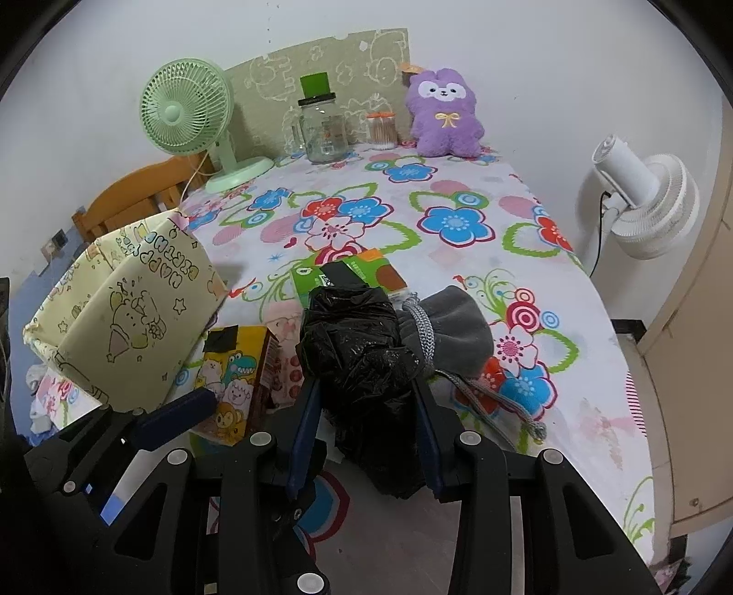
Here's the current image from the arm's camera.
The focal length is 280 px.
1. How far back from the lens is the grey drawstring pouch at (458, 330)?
The grey drawstring pouch at (458, 330) sits about 142 mm away.
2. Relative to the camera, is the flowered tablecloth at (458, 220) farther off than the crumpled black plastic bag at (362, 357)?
yes
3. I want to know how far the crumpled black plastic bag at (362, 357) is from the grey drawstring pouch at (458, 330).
Approximately 60 mm.
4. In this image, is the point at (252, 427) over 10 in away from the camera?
no
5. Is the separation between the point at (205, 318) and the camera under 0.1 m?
no
